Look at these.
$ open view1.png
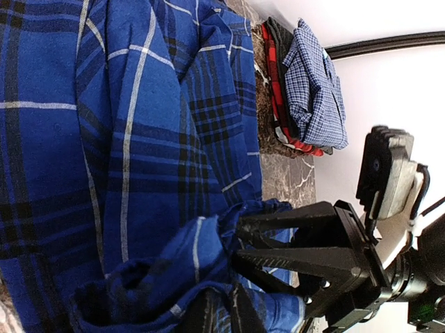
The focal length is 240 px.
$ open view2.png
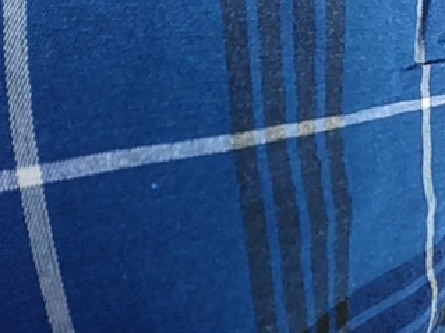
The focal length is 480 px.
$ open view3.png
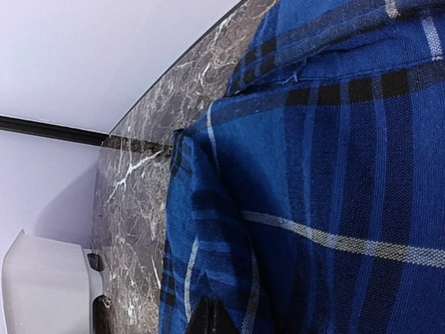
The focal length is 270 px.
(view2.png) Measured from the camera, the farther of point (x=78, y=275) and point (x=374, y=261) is point (x=374, y=261).
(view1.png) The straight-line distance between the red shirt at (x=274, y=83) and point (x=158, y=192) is 0.290 m.
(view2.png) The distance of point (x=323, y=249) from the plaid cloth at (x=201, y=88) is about 0.045 m.
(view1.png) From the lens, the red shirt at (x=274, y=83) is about 0.351 m away.
